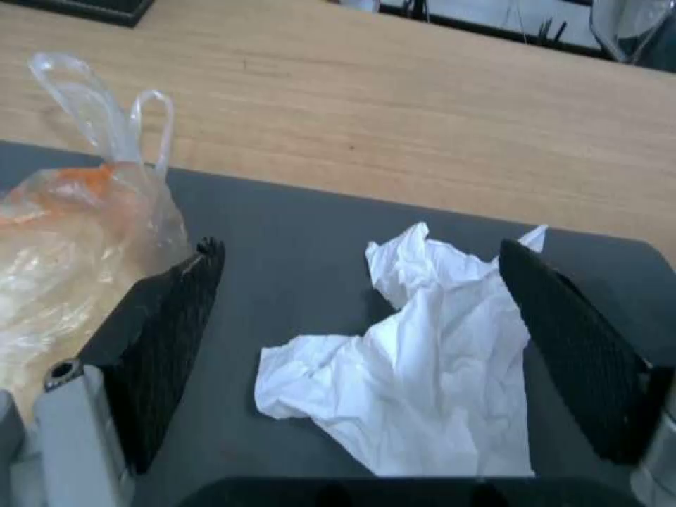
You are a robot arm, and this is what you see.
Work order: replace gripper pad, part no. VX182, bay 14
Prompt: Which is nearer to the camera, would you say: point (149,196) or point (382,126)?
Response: Going with point (149,196).

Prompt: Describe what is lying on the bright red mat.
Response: The mat is dark grey rather than red, and a crumpled white paper lies on it along with a tied plastic bag.

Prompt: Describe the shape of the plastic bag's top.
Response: It is gathered and tied, with looped handles sticking up.

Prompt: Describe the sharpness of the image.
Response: Slightly soft and grainy

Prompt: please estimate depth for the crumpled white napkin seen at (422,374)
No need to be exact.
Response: Its depth is about 13cm.

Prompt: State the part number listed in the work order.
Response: VX182

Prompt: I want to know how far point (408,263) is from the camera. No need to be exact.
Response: Depth: 17cm.

